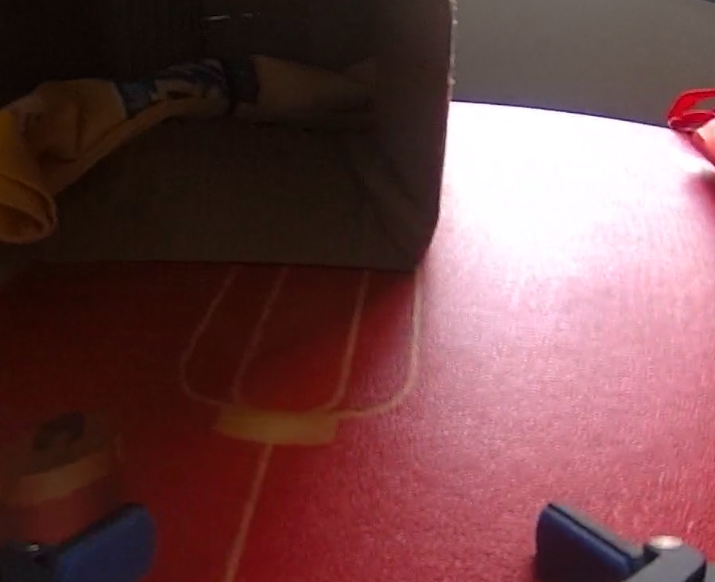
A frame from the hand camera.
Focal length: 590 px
[request] What's the camera's distance to pixel (713,84)?
[reply] 121.3 cm
[request] pixel (217,143) or pixel (370,472) nearer to camera
[reply] Pixel (370,472)
[request] Pixel (4,7) — depth?
[reply] 30.6 cm
[request] Quick one: pixel (187,494) or pixel (312,133), which is farther out from the camera?
[reply] Pixel (312,133)
[request] Depth reading at pixel (613,348)?
[reply] 23.1 cm
